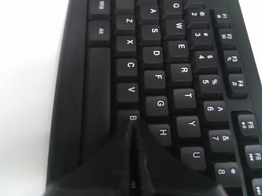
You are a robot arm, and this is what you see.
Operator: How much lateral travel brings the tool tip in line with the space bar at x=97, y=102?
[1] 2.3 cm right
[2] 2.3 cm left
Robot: 2
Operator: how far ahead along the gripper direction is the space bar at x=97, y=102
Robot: 2.0 cm
